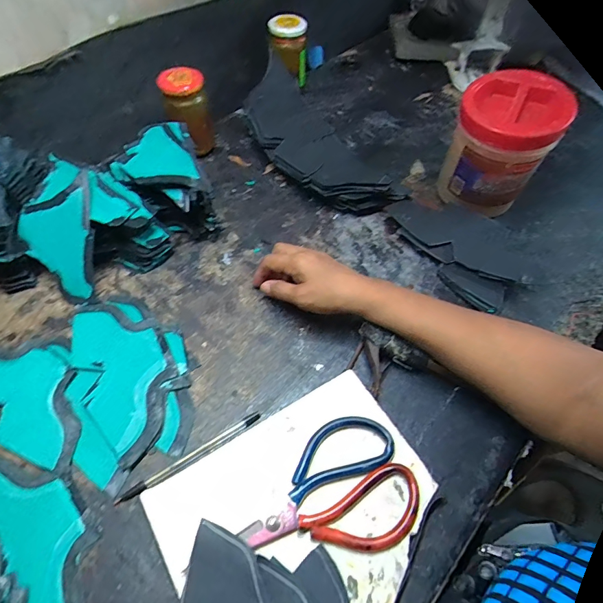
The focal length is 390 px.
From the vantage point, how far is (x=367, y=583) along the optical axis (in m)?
0.300

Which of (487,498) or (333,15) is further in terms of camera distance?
(333,15)

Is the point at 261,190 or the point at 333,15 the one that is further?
the point at 333,15

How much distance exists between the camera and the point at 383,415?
1.228ft

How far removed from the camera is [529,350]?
0.353 meters

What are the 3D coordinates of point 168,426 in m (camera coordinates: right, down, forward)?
(-0.130, 0.122, 0.381)

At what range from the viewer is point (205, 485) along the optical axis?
0.336m

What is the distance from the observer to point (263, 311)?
461 millimetres

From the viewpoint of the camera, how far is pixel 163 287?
18.73 inches

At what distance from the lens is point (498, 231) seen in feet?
1.695

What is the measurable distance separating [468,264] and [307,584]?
379 millimetres

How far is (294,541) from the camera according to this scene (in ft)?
1.038

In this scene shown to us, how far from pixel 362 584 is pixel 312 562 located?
0.145ft

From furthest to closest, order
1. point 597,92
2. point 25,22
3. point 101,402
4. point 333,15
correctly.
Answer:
point 333,15 → point 597,92 → point 25,22 → point 101,402

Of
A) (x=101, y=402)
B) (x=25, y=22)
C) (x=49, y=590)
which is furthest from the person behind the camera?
(x=25, y=22)

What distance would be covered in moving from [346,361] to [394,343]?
57 millimetres

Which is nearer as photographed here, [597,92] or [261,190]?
[261,190]

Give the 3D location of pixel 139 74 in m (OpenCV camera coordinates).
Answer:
(-0.232, -0.325, 0.559)

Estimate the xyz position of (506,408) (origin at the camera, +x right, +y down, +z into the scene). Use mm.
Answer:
(193, 101, 368)

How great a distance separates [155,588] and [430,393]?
302 millimetres

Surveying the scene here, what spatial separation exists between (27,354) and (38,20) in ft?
1.241

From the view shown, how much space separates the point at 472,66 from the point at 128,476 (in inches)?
32.36

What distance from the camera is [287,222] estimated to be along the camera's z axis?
0.542m
